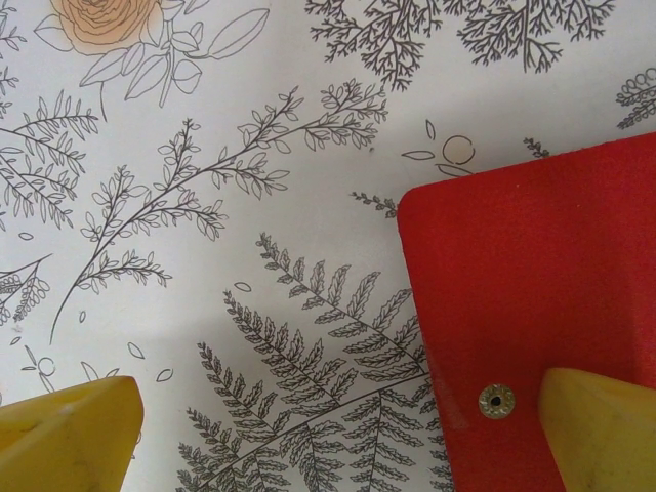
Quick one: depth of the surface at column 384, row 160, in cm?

10.2

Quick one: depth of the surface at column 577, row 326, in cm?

9.1

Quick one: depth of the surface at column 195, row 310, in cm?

11.8

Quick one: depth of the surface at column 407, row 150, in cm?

10.1

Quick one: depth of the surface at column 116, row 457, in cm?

8.5

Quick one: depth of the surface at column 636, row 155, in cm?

8.5

